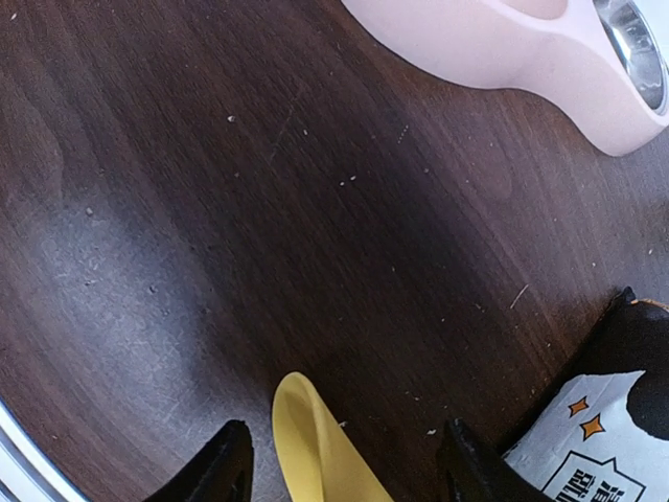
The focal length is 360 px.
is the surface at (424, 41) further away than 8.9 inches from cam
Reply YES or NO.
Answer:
NO
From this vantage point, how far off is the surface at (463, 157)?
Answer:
around 6.7 inches
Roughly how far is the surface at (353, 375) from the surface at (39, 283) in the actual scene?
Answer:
around 5.6 inches
